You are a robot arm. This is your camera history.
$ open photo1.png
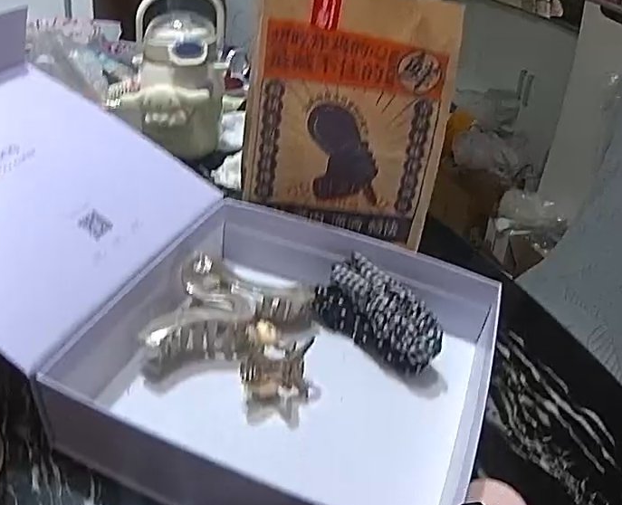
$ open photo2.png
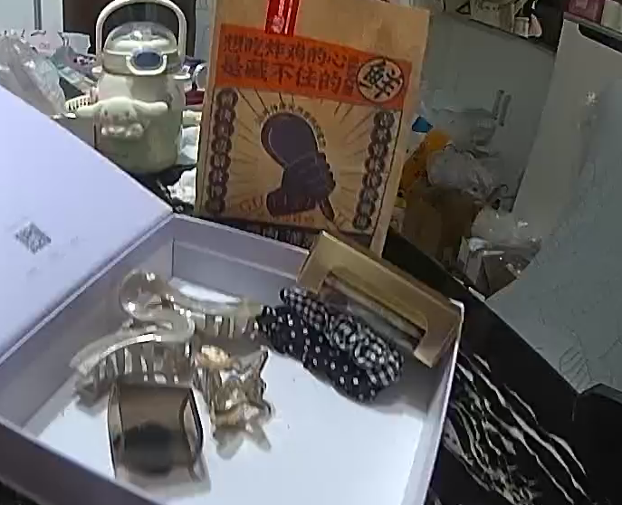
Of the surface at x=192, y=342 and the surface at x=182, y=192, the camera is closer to the surface at x=192, y=342.
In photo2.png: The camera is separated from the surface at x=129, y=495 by 20.3 cm.
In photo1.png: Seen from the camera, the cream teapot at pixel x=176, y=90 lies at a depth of 54.9 cm.
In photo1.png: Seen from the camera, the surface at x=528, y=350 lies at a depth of 41.9 cm.
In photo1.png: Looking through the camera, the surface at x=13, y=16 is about 38.4 cm away.
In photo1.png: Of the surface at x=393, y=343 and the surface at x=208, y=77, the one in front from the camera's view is the surface at x=393, y=343.
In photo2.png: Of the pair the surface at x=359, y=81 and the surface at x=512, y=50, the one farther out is the surface at x=512, y=50.
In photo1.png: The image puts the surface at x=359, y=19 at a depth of 37.7 cm.
